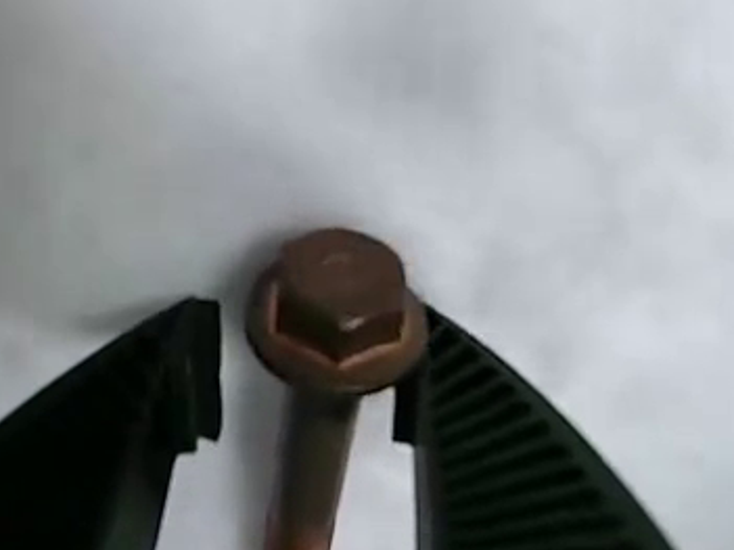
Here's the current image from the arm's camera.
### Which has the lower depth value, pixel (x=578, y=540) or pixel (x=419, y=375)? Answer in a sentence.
That would be pixel (x=578, y=540).

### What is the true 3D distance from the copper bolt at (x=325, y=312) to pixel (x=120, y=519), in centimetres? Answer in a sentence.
The distance is about 3.3 cm.

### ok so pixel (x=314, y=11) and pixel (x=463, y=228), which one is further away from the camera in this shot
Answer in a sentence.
Pixel (x=463, y=228) is farther.

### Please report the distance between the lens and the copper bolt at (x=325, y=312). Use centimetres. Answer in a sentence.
The copper bolt at (x=325, y=312) sits about 11.2 cm away.

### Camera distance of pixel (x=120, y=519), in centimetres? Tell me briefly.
Close to 9.5 cm.

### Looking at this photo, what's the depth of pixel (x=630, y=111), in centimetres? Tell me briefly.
11.9 cm from the camera.

